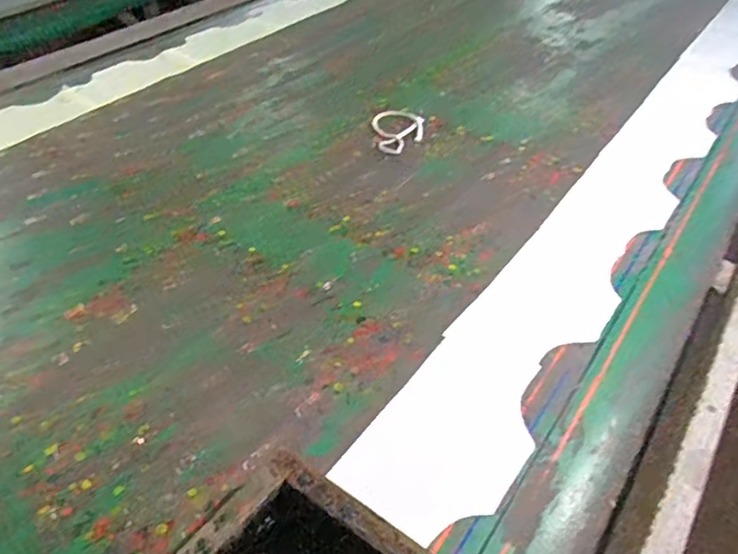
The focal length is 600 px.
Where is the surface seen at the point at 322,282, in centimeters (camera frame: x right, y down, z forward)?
(-5.8, 0.7, 73.9)

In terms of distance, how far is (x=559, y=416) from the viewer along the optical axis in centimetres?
61.1

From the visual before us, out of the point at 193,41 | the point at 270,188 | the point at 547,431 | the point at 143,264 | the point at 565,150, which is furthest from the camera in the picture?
the point at 193,41

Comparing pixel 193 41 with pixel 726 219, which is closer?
pixel 726 219

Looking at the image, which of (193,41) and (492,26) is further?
(492,26)

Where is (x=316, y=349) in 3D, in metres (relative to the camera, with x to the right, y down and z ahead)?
(-0.059, 0.080, 0.665)

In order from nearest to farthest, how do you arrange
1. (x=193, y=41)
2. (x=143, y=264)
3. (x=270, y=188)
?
(x=143, y=264) → (x=270, y=188) → (x=193, y=41)

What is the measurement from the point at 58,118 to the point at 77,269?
44.8 centimetres

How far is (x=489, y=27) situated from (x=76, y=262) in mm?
1132

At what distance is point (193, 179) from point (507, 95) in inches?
24.83

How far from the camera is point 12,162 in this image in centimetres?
91.3

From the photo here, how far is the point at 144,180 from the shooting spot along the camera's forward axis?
2.923ft

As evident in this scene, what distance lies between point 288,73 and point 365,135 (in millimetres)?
278

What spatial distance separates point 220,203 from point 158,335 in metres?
0.258

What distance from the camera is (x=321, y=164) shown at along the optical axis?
945 mm

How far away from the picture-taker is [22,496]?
512mm

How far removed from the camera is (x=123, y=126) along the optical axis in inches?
40.56

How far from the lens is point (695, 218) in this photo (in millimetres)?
973

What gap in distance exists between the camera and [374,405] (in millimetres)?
616

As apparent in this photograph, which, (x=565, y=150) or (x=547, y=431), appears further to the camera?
(x=565, y=150)

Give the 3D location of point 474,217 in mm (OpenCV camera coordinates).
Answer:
(147, -84, 863)

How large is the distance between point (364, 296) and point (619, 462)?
320 mm

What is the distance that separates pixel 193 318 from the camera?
0.690 metres
